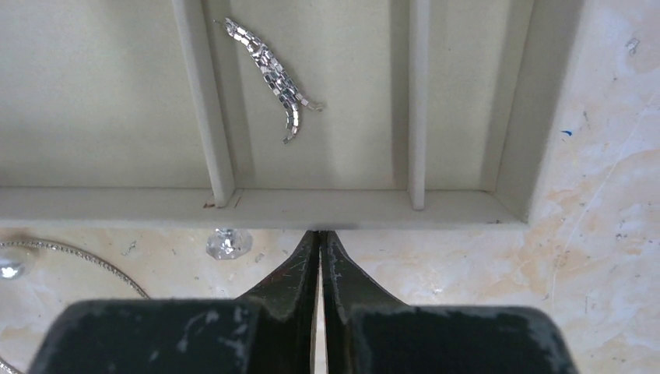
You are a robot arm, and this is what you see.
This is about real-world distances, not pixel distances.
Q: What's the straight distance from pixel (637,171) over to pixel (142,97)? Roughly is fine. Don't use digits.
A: eight inches
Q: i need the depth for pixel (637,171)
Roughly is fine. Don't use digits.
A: five inches
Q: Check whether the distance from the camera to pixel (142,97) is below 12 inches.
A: yes
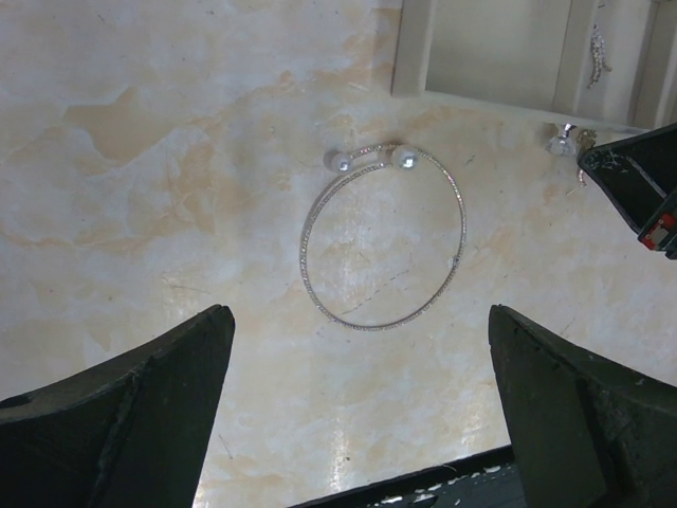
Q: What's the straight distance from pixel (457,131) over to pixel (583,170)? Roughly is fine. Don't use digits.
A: four inches
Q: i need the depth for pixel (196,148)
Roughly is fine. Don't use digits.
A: nine inches
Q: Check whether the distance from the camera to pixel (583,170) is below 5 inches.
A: no
